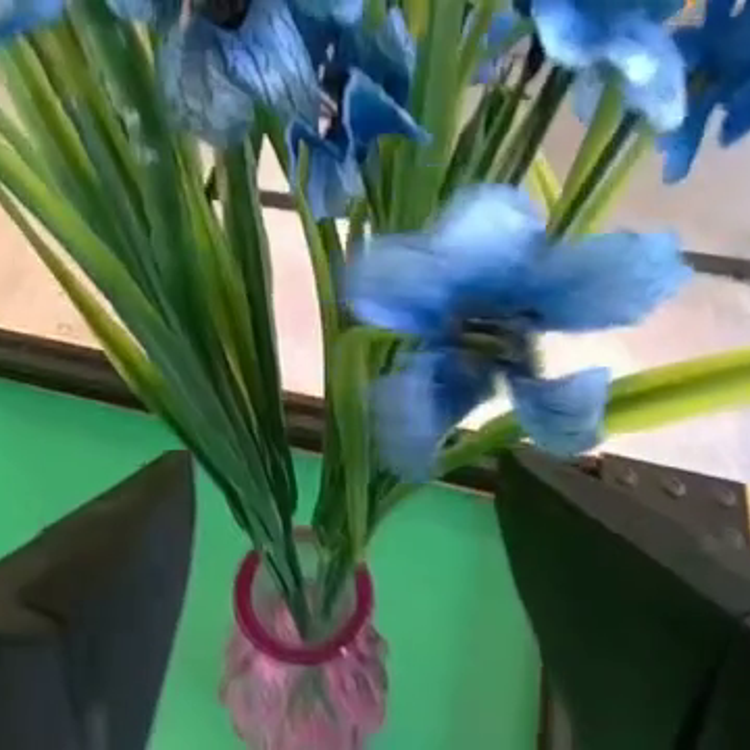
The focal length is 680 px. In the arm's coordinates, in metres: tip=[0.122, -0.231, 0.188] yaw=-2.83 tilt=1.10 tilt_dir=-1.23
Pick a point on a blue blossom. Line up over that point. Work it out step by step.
Blue blossom: pixel (471, 284)
Where the gripper would land: (336, 653)
Gap right in the image ≈ 0.016 m
Gap up in the image ≈ 0.006 m
Image right, in the arm's axes = (cos(yaw), sin(yaw)) = (cos(-2.83), sin(-2.83)) = (-0.952, -0.307)
Image up, in the arm's axes = (-sin(yaw), cos(yaw)) = (0.307, -0.952)
Move = gap right × image right + gap up × image up = 0.016 × (-0.952, -0.307) + 0.006 × (0.307, -0.952) = (-0.013, -0.011) m
New position = tip + move = (0.122, -0.231) + (-0.013, -0.011) = (0.109, -0.242) m
Distance to move = √((-0.013)² + (-0.011)²) = 0.017 m
Lined up already (within 0.02 m)? 0.017 < 0.02, so yes
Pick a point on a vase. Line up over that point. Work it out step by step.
Vase: pixel (305, 686)
Where the gripper would land: (336, 653)
Gap right in the image ≈ -0.008 m
Gap up in the image ≈ 0.007 m, ignoring height (the point only appears below the landing spot because of the viewpoint)
Image right, in the arm's axes = (cos(yaw), sin(yaw)) = (cos(-2.83), sin(-2.83)) = (-0.952, -0.307)
Image up, in the arm's axes = (-sin(yaw), cos(yaw)) = (0.307, -0.952)
Move = gap right × image right + gap up × image up = -0.008 × (-0.952, -0.307) + 0.007 × (0.307, -0.952) = (0.010, -0.004) m
New position = tip + move = (0.122, -0.231) + (0.010, -0.004) = (0.132, -0.235) m
Distance to move = √(0.010² + (-0.004)²) = 0.011 m
Lined up already (within 0.02 m)? 0.011 < 0.02, so yes
